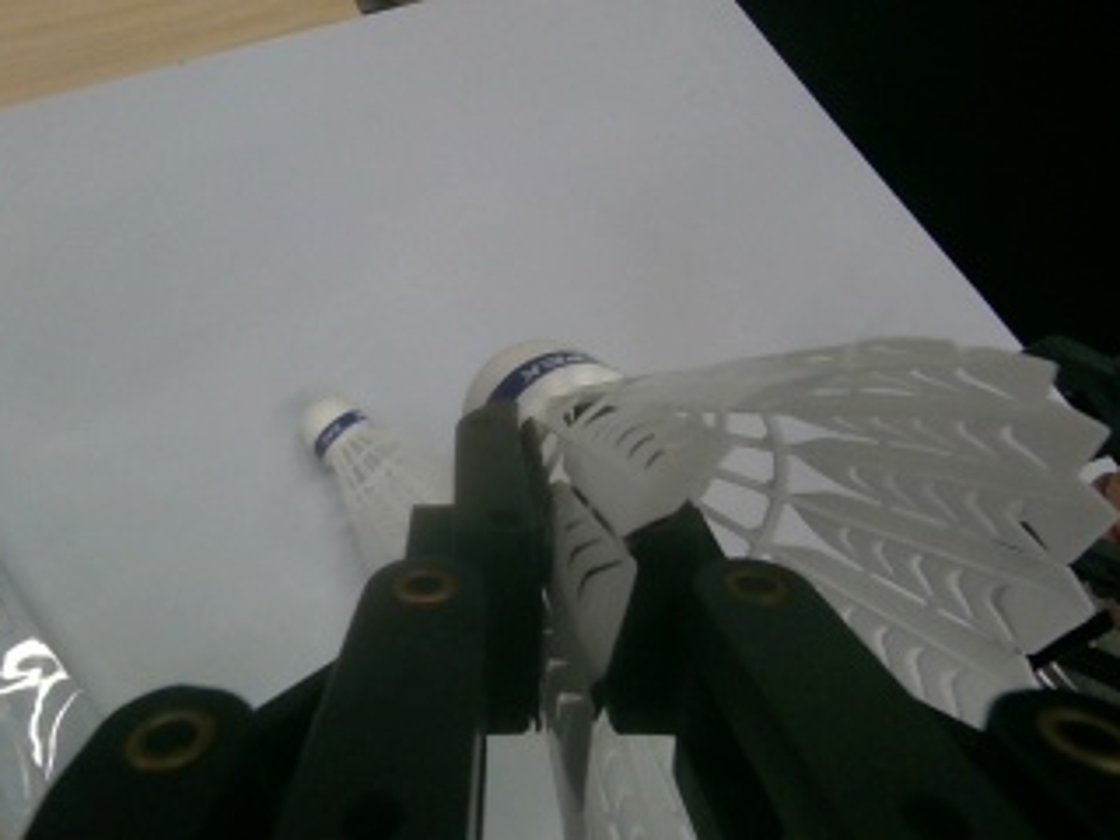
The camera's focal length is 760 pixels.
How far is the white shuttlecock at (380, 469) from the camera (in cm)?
29.9
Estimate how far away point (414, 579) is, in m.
0.074
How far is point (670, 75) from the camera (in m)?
0.497
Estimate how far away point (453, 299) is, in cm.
37.4
